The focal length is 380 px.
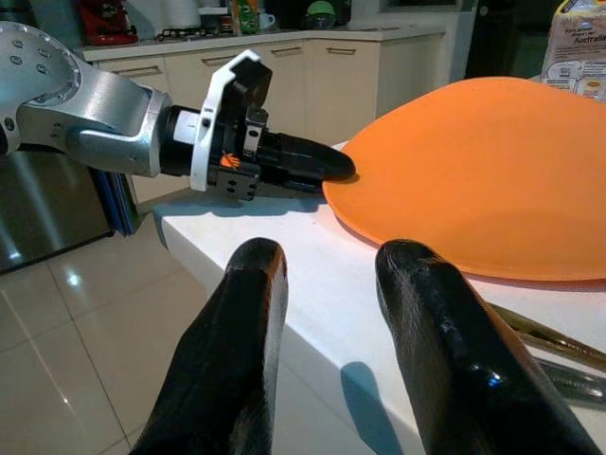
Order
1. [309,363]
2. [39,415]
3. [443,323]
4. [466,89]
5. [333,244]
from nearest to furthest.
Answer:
[443,323] < [309,363] < [333,244] < [466,89] < [39,415]

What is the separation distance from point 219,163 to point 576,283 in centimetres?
22.0

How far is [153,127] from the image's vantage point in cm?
25.0

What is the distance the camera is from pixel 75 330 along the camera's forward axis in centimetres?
119.9

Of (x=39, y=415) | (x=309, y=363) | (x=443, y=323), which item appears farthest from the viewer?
(x=39, y=415)

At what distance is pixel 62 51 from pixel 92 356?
109.1 centimetres

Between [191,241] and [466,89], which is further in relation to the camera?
[466,89]

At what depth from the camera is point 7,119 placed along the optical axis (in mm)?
221

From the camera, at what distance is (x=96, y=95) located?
23.9cm

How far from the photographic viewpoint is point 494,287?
190 millimetres

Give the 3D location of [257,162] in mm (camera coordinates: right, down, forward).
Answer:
(-32, -42, 271)

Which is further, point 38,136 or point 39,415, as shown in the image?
point 39,415

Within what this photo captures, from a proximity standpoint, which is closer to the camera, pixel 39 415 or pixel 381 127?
pixel 381 127

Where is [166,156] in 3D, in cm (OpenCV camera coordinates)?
(-9.5, -4.6, 26.5)

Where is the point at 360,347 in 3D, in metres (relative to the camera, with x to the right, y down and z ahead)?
(0.025, 0.054, 0.164)

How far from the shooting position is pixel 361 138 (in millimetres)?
338

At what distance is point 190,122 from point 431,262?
22.5cm

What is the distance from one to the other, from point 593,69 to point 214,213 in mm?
408

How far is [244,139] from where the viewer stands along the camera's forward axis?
262 millimetres

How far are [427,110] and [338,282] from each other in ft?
0.689

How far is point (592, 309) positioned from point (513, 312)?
3.8 cm

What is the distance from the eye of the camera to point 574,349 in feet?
0.500

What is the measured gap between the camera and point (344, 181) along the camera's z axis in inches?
11.62
